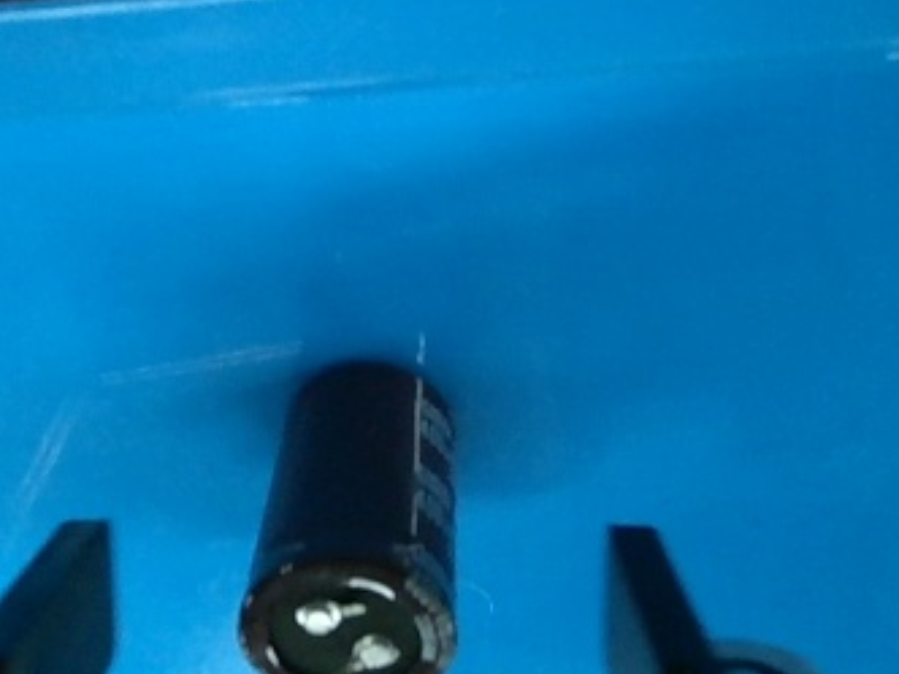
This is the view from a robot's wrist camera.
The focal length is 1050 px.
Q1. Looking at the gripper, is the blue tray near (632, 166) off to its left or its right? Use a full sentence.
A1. The lateral correction needed for the blue tray near (632, 166) is to the right.

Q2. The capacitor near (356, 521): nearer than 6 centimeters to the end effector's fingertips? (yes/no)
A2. yes

